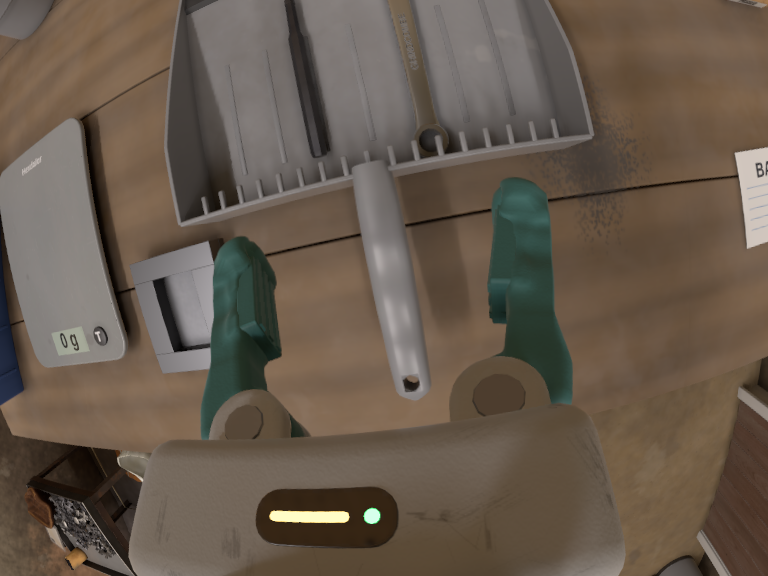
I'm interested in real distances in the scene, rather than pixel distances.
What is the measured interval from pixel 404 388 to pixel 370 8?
24.0cm

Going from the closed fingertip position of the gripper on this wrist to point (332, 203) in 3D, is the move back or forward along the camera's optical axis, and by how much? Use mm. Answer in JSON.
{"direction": "forward", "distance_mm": 126}

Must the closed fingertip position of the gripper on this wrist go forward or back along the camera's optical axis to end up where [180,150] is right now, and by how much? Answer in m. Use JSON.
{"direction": "forward", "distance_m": 0.095}

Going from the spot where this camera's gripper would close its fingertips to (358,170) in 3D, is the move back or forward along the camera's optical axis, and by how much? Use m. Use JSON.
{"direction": "forward", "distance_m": 0.070}

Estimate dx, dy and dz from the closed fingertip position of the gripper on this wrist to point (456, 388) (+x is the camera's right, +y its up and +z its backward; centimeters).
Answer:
(1.6, -3.6, 5.4)

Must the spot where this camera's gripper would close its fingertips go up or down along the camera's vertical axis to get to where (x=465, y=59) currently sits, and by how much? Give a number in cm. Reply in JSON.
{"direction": "up", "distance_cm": 12.7}

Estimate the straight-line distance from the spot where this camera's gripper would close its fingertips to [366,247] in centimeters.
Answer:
7.6

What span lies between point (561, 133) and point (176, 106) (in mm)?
251

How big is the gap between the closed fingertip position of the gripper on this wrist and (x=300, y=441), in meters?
0.08

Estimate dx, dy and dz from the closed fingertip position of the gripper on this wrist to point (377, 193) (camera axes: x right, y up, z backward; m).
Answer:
(-0.001, 0.030, -0.070)

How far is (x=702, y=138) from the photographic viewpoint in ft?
0.67

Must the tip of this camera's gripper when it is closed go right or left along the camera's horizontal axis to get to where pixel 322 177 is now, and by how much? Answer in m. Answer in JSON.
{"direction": "left", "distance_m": 0.030}

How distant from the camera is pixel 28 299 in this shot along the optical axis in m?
0.28

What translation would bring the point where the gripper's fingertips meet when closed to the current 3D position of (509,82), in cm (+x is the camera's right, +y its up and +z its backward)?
(8.2, 11.2, -9.2)

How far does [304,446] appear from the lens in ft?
0.17

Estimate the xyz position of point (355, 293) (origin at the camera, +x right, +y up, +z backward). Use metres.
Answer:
(-0.019, -0.004, -0.260)

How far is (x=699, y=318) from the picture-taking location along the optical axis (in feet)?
0.76

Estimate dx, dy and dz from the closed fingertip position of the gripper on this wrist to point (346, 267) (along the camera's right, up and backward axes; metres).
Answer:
(-0.022, -0.004, -0.135)

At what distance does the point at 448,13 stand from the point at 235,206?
0.598ft

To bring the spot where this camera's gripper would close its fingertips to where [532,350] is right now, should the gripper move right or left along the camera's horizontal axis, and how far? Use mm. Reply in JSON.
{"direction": "right", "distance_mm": 31}
